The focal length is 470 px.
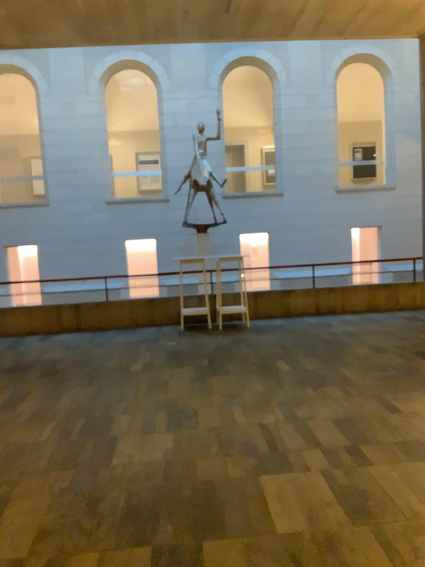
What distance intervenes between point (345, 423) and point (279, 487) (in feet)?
3.63

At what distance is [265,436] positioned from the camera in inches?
141

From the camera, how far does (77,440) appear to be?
11.9 feet

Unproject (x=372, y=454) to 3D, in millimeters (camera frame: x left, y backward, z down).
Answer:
(-1091, -3227, 1202)

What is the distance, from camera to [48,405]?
4.43 metres

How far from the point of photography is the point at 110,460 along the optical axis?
10.8 feet

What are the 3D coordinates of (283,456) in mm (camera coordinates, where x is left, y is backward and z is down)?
(-491, -3246, 1224)

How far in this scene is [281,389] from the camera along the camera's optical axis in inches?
179

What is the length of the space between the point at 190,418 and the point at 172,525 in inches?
56.0

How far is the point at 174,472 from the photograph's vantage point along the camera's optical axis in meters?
3.09

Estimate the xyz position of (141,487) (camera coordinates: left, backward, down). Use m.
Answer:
(0.43, -2.92, 1.29)

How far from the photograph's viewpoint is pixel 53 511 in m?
2.71

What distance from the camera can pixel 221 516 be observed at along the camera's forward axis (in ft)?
8.55

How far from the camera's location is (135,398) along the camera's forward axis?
4.49 meters
